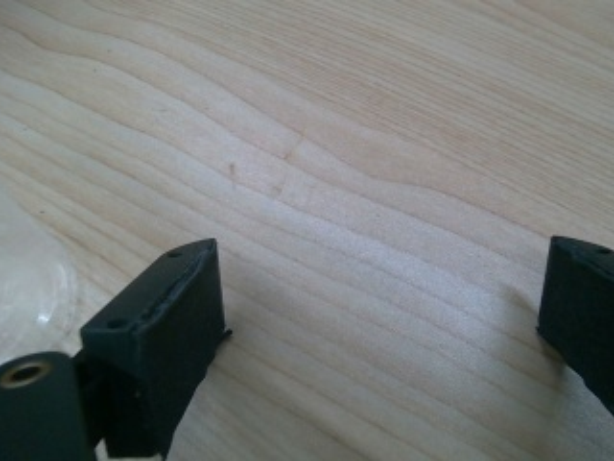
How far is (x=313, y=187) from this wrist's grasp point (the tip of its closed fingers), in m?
0.03

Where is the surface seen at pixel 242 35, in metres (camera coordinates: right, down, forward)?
(-0.024, -0.074, 0.161)

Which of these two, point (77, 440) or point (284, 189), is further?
point (284, 189)

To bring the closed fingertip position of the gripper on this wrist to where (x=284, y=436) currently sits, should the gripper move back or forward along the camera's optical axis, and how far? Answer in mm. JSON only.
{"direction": "back", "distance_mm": 18}

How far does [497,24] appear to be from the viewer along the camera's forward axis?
15.5cm

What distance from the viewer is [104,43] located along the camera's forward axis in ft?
0.54

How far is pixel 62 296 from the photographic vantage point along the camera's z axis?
0.11 meters

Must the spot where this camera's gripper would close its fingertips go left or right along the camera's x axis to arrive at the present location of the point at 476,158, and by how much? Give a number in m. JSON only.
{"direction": "right", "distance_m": 0.034}

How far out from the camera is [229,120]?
0.461ft

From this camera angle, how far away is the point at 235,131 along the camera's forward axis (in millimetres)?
138

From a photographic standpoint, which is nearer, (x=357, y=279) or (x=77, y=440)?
(x=77, y=440)

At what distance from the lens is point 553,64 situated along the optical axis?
14.3 cm

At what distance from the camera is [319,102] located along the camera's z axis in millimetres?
141

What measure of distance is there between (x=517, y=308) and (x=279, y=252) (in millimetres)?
64

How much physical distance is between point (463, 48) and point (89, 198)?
0.14 m

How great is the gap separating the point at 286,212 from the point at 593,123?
0.343 ft

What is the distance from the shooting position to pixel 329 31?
159 millimetres

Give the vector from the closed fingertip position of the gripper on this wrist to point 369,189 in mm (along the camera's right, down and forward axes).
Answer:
(0, -21, 12)

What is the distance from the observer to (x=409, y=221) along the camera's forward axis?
4.60 inches

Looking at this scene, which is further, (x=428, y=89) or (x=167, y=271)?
(x=428, y=89)

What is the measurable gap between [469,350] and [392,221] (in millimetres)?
40

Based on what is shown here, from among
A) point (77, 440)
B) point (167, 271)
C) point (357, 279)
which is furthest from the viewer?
point (357, 279)

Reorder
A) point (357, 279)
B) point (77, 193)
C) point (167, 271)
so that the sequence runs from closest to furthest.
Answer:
point (167, 271), point (357, 279), point (77, 193)

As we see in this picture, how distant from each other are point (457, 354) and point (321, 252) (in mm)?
44

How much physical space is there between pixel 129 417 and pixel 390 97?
0.12 meters

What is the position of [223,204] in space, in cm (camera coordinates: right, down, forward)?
(-2.4, -0.8, 12.5)

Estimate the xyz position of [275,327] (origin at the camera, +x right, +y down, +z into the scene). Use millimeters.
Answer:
(-8, 24, 106)
